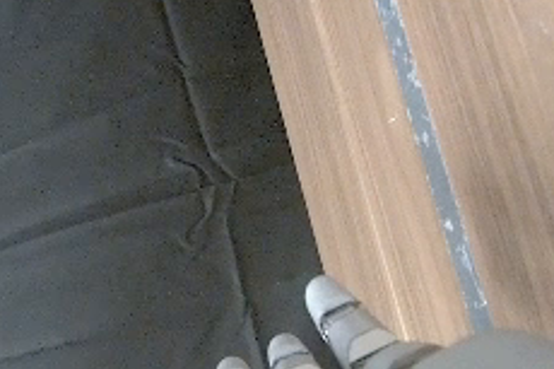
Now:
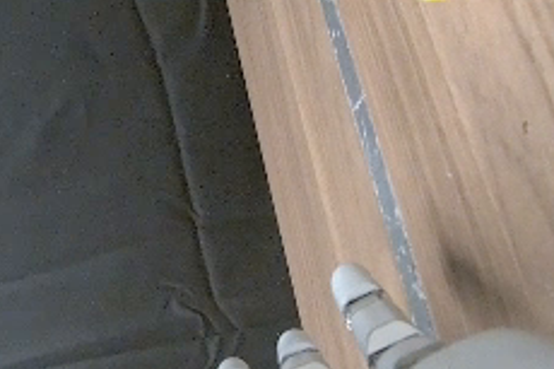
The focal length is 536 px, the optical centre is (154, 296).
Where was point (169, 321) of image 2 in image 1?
[166, 177]
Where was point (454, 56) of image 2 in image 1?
out of view
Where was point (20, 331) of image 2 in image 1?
[18, 201]
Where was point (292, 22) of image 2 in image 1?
out of view
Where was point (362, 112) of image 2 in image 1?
out of view
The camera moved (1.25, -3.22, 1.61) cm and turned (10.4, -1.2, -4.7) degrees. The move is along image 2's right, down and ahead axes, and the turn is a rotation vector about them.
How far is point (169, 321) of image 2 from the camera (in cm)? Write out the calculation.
In image 1: (166, 177)
Lens distortion: small, but non-square pixels can throw off triangulation
Depth ≈ 52.5 cm
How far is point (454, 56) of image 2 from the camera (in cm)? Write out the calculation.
In image 1: out of view, so can't triangulate
Depth ≈ 16.8 cm
